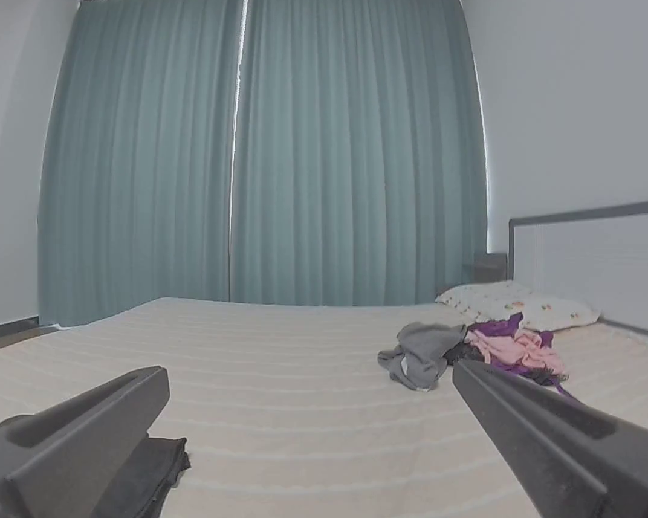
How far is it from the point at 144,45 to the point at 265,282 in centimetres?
204.0

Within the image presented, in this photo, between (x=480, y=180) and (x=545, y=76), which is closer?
(x=545, y=76)

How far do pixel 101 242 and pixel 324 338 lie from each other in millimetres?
1853

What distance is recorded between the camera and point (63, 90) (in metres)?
1.836

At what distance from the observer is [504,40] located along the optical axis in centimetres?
146.7

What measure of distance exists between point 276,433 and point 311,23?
236.9 centimetres

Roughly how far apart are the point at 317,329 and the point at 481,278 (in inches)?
50.61

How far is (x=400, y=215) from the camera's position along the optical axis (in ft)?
6.463

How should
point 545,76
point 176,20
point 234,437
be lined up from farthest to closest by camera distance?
1. point 176,20
2. point 545,76
3. point 234,437

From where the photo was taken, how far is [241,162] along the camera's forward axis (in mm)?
1918

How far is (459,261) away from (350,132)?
112.5 cm

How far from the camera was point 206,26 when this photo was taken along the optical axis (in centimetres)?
182.0

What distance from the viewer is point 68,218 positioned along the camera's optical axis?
6.298 feet

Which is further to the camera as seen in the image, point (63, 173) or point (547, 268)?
point (63, 173)

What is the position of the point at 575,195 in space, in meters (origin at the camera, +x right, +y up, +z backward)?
(1.102, 0.240, -1.140)

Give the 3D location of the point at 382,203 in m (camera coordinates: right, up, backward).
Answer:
(0.374, 0.347, -1.955)

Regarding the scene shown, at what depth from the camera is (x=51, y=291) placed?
195.7 centimetres

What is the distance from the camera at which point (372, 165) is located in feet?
6.323

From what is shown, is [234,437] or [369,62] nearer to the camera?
[234,437]

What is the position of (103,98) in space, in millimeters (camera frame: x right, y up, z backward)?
(-1699, 1191, -1856)

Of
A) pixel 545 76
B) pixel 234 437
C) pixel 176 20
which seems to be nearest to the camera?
pixel 234 437

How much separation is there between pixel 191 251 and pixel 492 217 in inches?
78.32

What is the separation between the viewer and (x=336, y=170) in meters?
1.928
